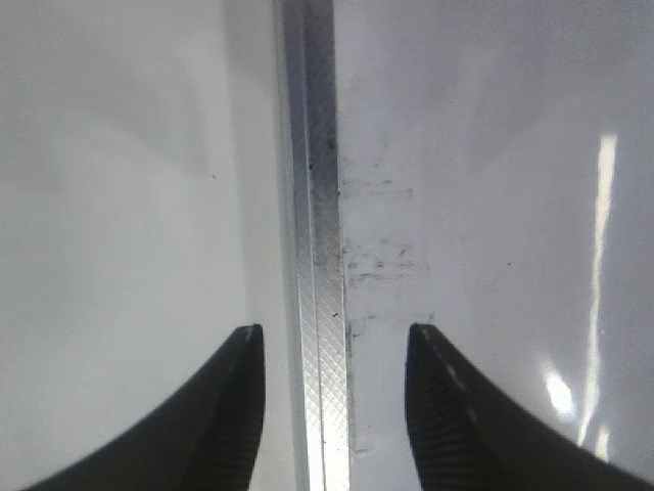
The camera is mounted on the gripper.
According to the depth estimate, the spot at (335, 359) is 7.2 in from the camera.
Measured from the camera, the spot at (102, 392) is 6.8 in away.
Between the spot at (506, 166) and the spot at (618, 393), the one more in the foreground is the spot at (506, 166).
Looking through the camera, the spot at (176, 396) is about 3.4 in away.
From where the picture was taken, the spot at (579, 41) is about 7.1 in away.
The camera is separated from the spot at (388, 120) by 6.6 in.
